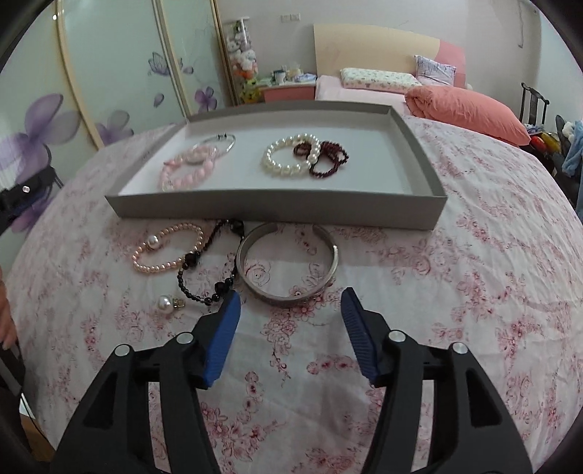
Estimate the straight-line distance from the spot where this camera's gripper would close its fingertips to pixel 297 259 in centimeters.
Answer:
3.1

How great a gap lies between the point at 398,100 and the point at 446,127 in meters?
1.236

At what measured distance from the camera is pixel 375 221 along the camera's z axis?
6.04 inches

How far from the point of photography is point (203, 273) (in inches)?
5.96

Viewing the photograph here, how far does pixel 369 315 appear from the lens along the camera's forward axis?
0.292 feet

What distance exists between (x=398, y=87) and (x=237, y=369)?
1.856 metres

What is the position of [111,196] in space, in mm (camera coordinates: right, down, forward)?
(-190, -42, 180)

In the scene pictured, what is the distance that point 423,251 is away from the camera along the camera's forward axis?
14.3cm

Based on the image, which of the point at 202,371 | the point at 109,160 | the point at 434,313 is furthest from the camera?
the point at 109,160

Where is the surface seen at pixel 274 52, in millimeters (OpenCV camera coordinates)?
(-159, -1722, 1581)

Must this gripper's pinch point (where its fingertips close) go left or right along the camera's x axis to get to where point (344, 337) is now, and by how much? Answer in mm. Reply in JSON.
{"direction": "right", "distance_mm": 28}

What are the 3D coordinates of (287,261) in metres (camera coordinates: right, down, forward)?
(-0.002, 0.017, 0.151)

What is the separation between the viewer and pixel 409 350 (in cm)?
6.4

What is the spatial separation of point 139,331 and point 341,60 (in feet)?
7.223

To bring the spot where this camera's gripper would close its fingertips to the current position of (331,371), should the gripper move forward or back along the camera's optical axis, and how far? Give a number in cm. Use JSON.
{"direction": "back", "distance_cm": 2.7}

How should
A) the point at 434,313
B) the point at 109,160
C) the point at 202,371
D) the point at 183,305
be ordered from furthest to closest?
the point at 109,160, the point at 183,305, the point at 434,313, the point at 202,371

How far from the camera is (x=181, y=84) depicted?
1.165 metres

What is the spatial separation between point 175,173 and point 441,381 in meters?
0.304

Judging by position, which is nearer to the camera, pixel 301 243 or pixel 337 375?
pixel 337 375

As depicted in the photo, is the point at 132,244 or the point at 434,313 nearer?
the point at 434,313

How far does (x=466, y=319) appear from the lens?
105mm

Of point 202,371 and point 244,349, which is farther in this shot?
point 244,349

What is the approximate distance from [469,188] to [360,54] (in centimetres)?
202.5

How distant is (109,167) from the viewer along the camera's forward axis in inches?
12.98

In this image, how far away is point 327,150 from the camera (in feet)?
0.720

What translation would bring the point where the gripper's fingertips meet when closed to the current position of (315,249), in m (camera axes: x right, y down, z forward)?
(0.016, -0.028, 0.026)

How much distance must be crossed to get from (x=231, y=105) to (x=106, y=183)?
2111mm
